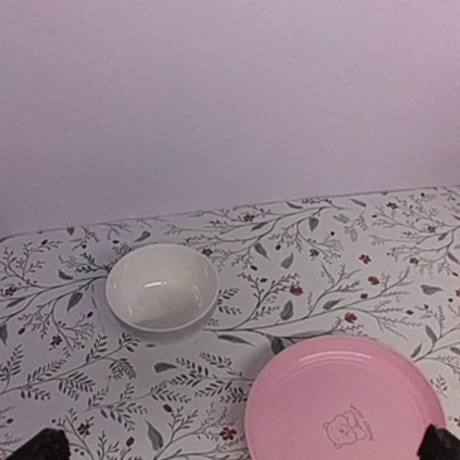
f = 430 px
Which way the white bowl seen at (164,284) moves to reach the pink plate seen at (339,409), left or right in the image: right.
The vertical direction in the picture that takes the white bowl seen at (164,284) to the pink plate seen at (339,409) is down.
